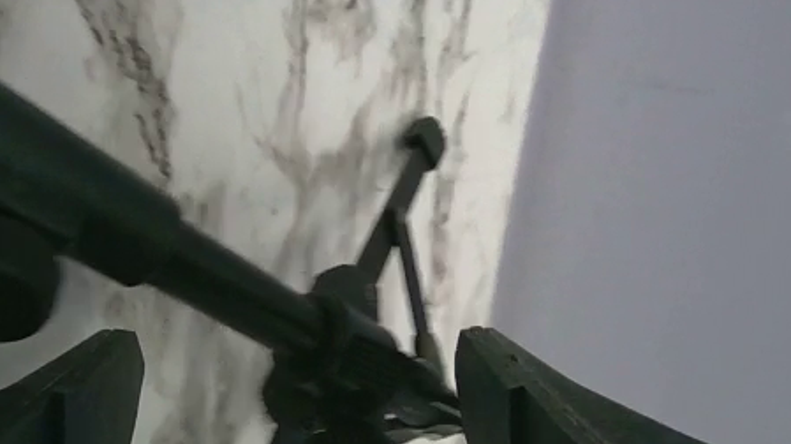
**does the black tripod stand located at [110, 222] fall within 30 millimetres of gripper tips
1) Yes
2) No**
2)

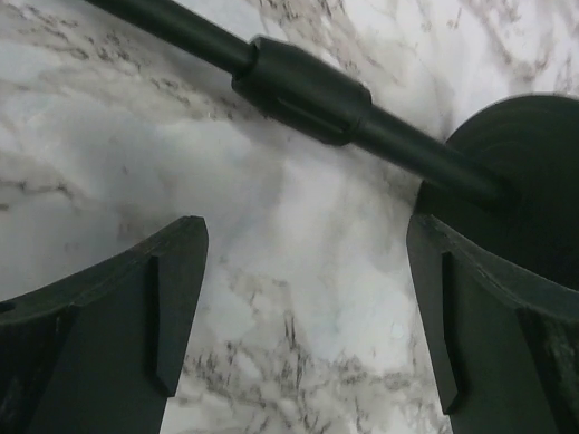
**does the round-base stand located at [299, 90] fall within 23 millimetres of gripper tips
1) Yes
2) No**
2)

